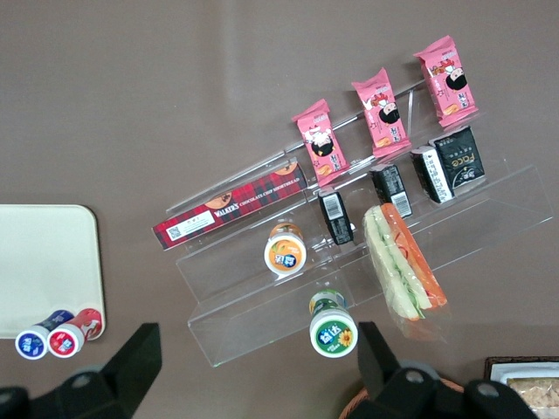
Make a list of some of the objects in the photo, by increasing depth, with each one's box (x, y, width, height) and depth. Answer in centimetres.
1. wrapped sandwich: [363, 203, 85, 136], 37.1 cm
2. white bottle orange label: [265, 223, 41, 51], 43.8 cm
3. small black box: [411, 146, 43, 57], 44.0 cm
4. small black box: [370, 164, 42, 53], 44.7 cm
5. small black box: [319, 188, 35, 57], 45.6 cm
6. red plaid cookie box: [152, 163, 155, 87], 48.8 cm
7. pink snack package: [414, 36, 64, 91], 49.1 cm
8. pink snack package: [352, 68, 59, 90], 51.1 cm
9. pink snack package: [292, 99, 57, 88], 51.2 cm
10. white plastic tray: [0, 205, 106, 134], 63.3 cm
11. clear acrylic display rack: [167, 82, 386, 285], 63.5 cm

